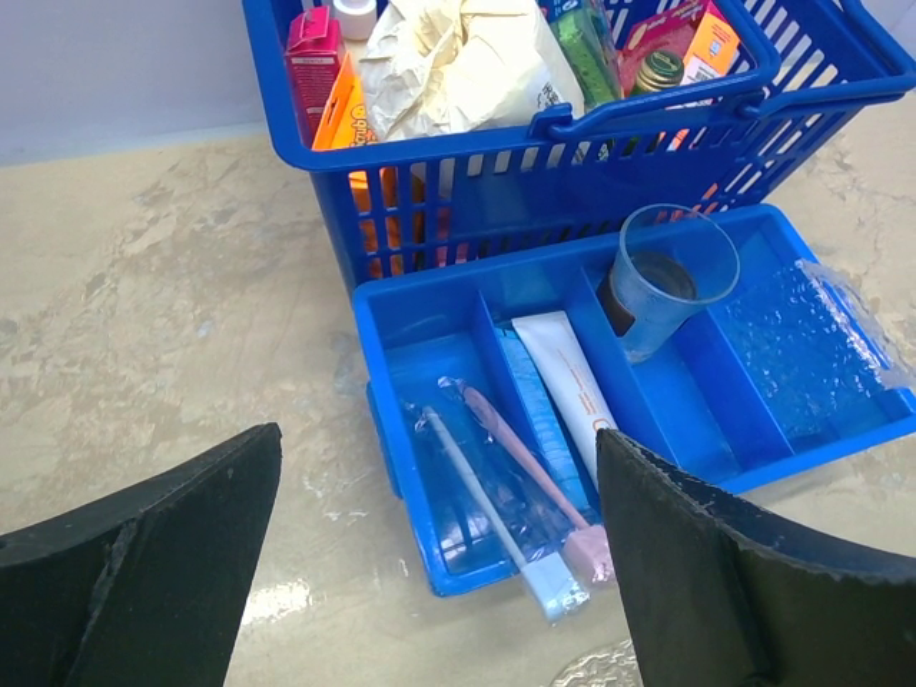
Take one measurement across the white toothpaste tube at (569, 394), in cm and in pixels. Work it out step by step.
Actual span ≈ 3.5 cm
Edges: (555, 402), (596, 381)
Span in the image = √((596 - 555)² + (402 - 381)²) = 46 px
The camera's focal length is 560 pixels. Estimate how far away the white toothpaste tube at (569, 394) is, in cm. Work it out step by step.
Depth = focal length · actual span / span in the image = 560 · 3.5 / 46 = 42.6 cm
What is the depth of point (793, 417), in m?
0.449
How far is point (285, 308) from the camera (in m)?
0.448
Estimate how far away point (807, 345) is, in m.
0.434
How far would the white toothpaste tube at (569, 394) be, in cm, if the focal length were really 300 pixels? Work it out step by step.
Depth = focal length · actual span / span in the image = 300 · 3.5 / 46 = 22.8 cm
